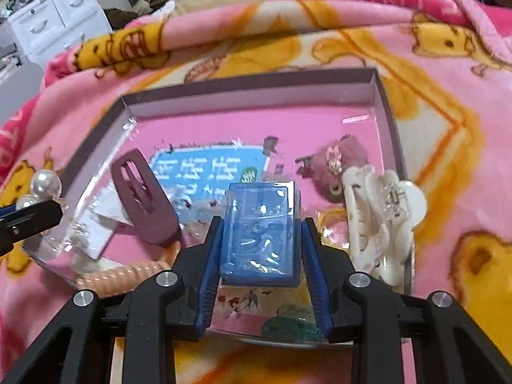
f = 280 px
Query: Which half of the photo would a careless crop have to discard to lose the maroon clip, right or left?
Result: Left
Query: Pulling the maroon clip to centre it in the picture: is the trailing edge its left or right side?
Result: Left
